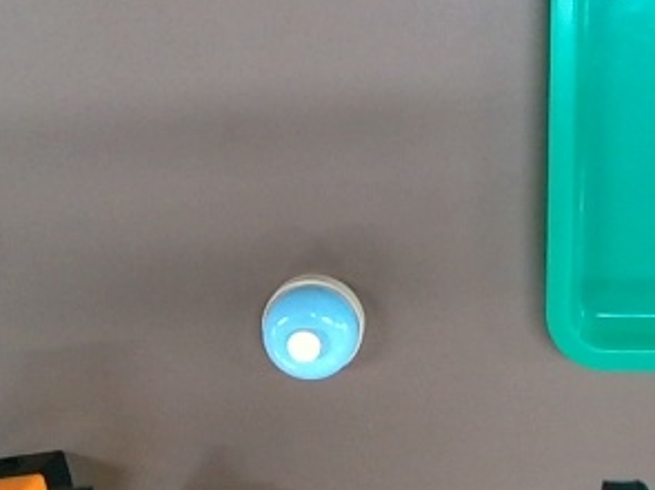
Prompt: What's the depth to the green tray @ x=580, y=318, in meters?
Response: About 0.509 meters.

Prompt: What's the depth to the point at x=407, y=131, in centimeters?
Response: About 51.9 centimeters.

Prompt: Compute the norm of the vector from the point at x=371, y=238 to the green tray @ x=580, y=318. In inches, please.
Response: About 5.4 inches.

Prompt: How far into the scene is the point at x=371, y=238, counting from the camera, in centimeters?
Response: About 54.0 centimeters.

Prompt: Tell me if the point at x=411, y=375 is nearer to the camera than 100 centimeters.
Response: Yep.

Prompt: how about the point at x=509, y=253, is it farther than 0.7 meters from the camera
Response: Nope.

